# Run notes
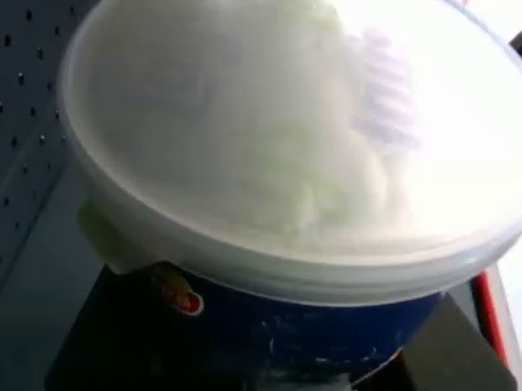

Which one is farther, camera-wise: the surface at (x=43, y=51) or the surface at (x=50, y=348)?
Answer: the surface at (x=43, y=51)
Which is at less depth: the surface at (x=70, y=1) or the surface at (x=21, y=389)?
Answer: the surface at (x=21, y=389)
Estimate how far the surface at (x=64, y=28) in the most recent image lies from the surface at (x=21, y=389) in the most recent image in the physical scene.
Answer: ~0.243 m
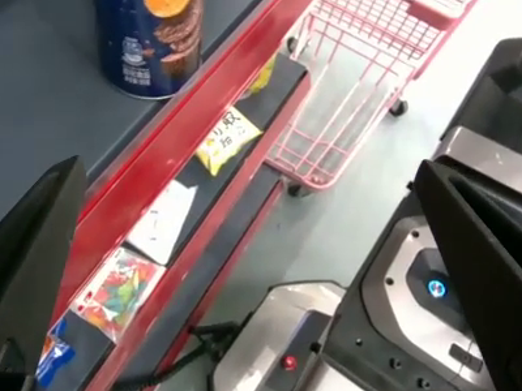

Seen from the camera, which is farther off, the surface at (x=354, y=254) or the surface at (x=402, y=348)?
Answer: the surface at (x=354, y=254)
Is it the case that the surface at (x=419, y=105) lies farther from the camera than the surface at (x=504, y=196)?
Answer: yes
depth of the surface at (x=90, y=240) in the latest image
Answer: ~0.239 m
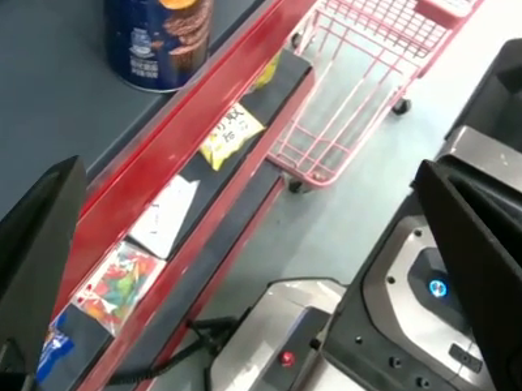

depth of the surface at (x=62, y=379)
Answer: ~0.535 m
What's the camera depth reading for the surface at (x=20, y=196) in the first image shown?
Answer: ~0.267 m
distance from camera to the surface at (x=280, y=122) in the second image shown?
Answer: ~0.857 m
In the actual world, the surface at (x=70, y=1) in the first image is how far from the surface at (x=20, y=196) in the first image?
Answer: ~0.152 m
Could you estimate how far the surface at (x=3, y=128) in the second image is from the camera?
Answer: ~0.244 m
